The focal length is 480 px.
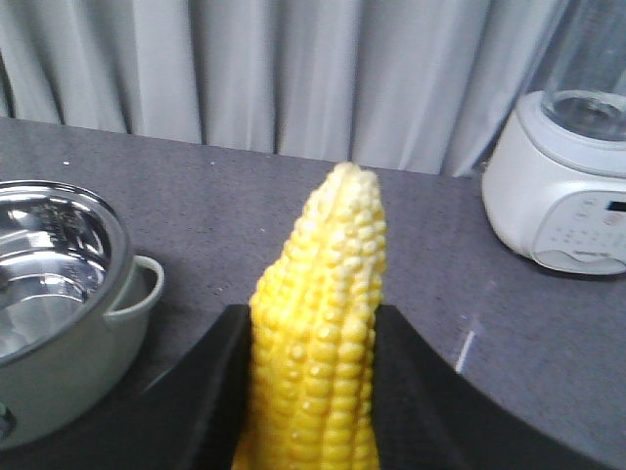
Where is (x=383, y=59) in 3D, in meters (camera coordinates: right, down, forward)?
(0.097, -0.229, 0.687)

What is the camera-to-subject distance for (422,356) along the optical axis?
0.087m

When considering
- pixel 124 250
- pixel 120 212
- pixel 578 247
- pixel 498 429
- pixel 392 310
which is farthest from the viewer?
pixel 120 212

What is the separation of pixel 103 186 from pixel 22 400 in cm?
40.7

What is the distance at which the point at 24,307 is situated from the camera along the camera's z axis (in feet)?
1.646

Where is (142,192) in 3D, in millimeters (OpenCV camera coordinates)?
(-250, -41, 704)

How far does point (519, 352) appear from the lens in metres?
0.519

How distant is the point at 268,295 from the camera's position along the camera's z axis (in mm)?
106

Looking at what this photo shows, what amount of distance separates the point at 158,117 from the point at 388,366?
77.6 cm

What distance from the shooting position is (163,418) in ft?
0.226

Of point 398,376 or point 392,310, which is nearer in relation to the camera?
point 398,376

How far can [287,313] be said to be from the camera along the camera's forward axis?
0.351ft

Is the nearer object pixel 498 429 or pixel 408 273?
pixel 498 429

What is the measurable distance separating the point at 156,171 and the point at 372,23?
0.387 metres

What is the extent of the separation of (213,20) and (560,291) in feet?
1.951

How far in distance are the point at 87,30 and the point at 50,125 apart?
0.178m

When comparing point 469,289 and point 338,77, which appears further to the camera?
point 338,77

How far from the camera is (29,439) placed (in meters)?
0.391

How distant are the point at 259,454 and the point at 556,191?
0.522 metres

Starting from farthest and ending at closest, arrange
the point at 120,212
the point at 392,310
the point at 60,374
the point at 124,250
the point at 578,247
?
the point at 120,212 > the point at 578,247 > the point at 124,250 > the point at 60,374 > the point at 392,310

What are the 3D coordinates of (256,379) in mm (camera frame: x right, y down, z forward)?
(-10, 27, 82)

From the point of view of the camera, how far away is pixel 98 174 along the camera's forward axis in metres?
0.730

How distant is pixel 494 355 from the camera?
1.686ft
